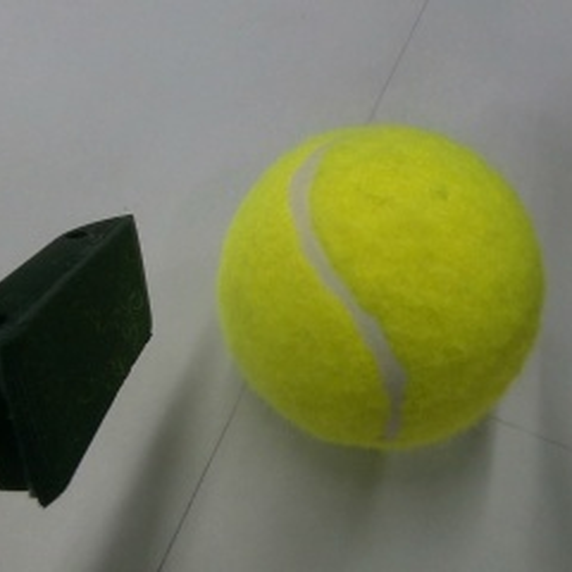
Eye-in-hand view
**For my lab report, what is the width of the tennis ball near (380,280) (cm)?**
5.9 centimeters.

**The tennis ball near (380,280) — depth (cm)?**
8.0 centimeters.

